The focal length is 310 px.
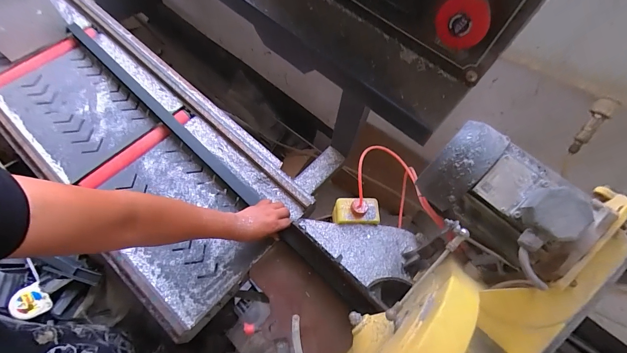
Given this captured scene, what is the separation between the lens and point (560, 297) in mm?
417

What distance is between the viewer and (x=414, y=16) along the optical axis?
0.29 metres

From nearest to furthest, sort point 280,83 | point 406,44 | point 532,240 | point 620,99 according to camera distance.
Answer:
1. point 406,44
2. point 532,240
3. point 620,99
4. point 280,83

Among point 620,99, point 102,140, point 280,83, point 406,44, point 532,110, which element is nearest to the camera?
point 406,44

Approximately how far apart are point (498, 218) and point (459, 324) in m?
0.16

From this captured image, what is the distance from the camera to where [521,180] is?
0.43 m

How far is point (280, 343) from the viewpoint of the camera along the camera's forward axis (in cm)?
62.2

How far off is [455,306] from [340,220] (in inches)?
14.15

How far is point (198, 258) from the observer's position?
26.82 inches

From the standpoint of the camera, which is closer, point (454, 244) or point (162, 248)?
point (454, 244)

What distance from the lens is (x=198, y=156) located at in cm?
78.6

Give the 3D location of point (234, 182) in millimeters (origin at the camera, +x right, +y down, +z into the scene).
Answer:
(-190, 14, 745)

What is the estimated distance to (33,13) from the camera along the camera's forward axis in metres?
0.84

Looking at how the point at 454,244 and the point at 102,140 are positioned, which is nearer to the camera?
the point at 454,244

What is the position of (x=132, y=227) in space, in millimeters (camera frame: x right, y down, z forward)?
(-238, 68, 409)

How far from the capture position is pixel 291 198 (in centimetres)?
74.6

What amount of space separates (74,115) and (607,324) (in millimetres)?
1700

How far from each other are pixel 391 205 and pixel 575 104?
73.7 cm

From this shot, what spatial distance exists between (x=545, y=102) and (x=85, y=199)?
842mm

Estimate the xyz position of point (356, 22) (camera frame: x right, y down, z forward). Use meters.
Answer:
(0.046, -0.165, 0.332)

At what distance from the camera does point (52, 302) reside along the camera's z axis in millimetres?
703

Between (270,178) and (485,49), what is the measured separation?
57.1cm
